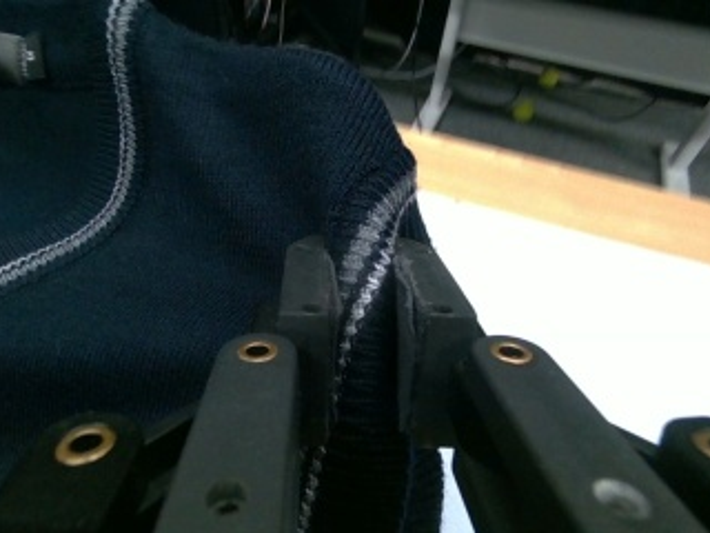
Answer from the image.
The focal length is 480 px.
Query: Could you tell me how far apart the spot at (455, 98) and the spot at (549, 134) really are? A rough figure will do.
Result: 0.3 m
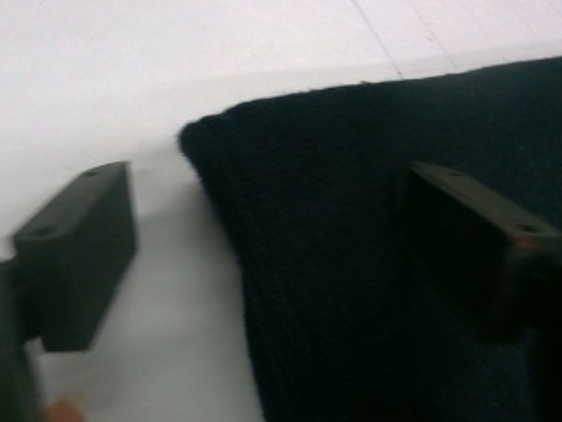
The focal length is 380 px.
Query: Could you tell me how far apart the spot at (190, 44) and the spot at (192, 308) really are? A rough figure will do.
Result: 0.1 m
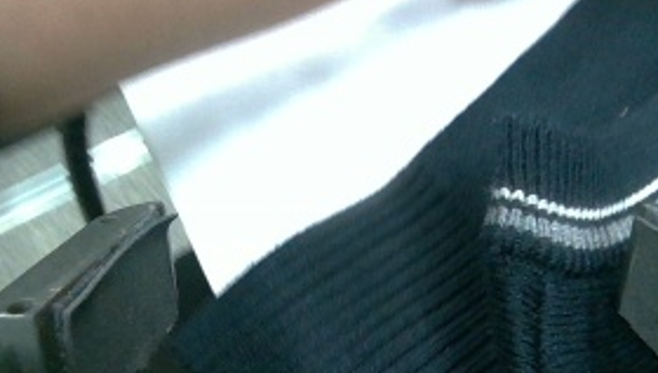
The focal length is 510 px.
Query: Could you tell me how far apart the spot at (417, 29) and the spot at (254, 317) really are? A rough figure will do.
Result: 0.1 m
